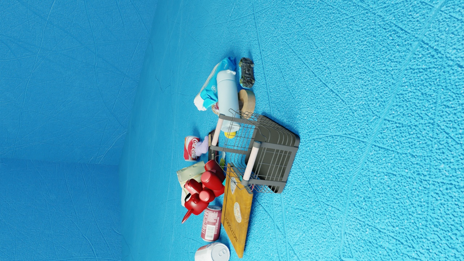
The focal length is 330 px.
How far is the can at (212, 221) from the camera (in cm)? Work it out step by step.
Edge pixels: (214, 205), (209, 242)
Actual span across the view ≈ 12.9 cm
Span in the image = sqrt((214 - 209)^2 + (242 - 205)^2) = 37 px
Distance from the camera = focal length * actual span / span in the image = 330 * 12.9 / 37 = 115.1 cm
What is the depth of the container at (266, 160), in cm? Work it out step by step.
Edge pixels: (210, 146), (288, 174)
Actual span across the view ≈ 22.1 cm
Span in the image = sqrt((288 - 210)^2 + (174 - 146)^2) = 83 px
Distance from the camera = focal length * actual span / span in the image = 330 * 22.1 / 83 = 87.9 cm
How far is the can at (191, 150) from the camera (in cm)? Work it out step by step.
Edge pixels: (192, 136), (190, 161)
Actual span across the view ≈ 10.9 cm
Span in the image = sqrt((192 - 190)^2 + (161 - 136)^2) = 25 px
Distance from the camera = focal length * actual span / span in the image = 330 * 10.9 / 25 = 143.9 cm
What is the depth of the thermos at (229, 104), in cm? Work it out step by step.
Edge pixels: (225, 69), (231, 132)
Actual span across the view ≈ 20.1 cm
Span in the image = sqrt((231 - 225)^2 + (132 - 69)^2) = 63 px
Distance from the camera = focal length * actual span / span in the image = 330 * 20.1 / 63 = 105.3 cm
